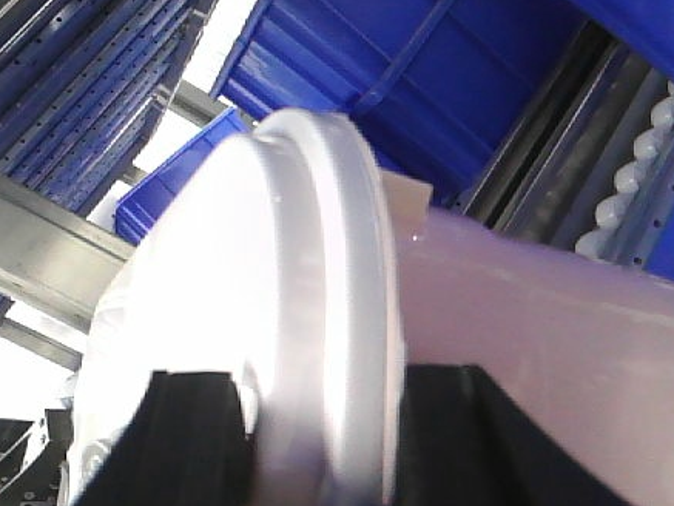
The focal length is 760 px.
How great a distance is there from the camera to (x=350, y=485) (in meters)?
0.101

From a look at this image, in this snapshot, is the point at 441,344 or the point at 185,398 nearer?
the point at 185,398

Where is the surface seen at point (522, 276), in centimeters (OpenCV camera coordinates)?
(3.7, 0.5, 15.3)

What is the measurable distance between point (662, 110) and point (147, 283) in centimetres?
51.7

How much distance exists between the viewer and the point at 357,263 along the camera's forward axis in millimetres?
110

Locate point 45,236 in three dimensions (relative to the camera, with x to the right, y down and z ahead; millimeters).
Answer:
(-183, -10, 474)

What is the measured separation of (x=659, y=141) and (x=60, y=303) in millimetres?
430

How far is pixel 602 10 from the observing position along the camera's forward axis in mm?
577

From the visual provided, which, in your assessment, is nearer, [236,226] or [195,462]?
[195,462]

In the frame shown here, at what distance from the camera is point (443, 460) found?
91 mm

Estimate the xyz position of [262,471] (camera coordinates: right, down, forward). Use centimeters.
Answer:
(-1.0, 2.9, 10.4)

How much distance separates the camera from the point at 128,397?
170 millimetres

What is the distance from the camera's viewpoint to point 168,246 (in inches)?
6.81

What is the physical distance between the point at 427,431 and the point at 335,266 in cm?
2.7

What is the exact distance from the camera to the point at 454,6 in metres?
0.797

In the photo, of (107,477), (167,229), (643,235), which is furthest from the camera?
(643,235)

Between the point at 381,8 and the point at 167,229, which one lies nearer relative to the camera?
the point at 167,229

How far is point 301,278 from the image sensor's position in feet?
0.368

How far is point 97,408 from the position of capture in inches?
7.20

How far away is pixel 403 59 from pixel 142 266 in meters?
0.642

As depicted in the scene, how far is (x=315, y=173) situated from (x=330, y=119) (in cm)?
1.4

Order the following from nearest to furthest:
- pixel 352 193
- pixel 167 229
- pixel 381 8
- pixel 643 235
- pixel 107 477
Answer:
pixel 107 477
pixel 352 193
pixel 167 229
pixel 643 235
pixel 381 8

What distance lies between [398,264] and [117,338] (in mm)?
84
